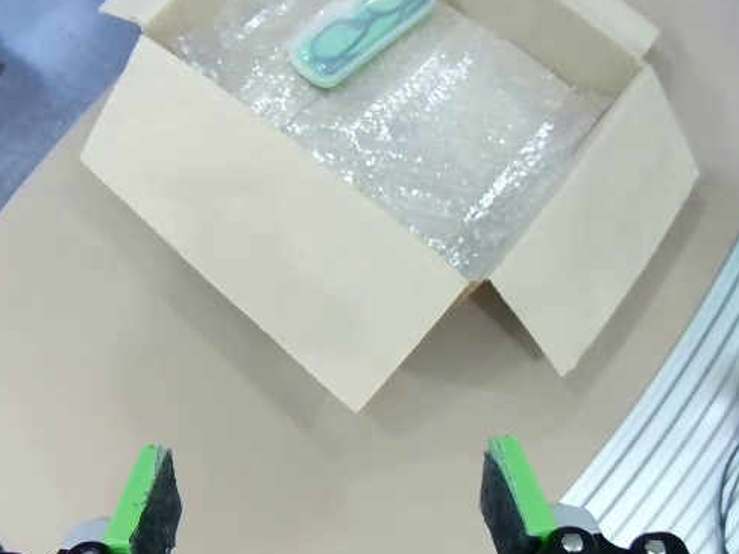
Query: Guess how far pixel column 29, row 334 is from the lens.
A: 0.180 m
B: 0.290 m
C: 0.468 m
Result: C
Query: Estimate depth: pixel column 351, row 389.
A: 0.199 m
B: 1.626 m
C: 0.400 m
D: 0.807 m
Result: C
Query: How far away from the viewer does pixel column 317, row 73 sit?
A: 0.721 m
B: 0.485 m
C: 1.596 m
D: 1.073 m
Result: B
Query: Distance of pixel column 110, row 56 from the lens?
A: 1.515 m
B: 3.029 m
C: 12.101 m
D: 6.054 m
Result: A
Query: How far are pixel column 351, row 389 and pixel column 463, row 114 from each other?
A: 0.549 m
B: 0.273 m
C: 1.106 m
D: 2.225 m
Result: B
